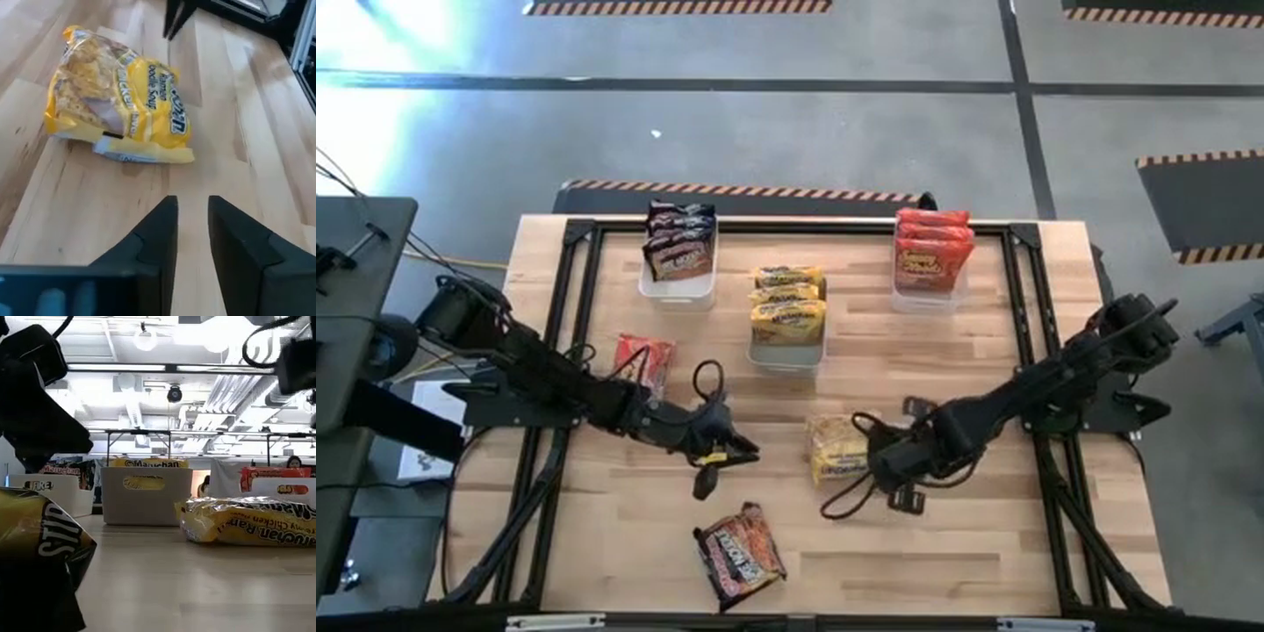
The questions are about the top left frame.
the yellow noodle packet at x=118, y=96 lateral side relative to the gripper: left
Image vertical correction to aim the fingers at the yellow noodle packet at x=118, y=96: up
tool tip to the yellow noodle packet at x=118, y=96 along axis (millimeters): 109
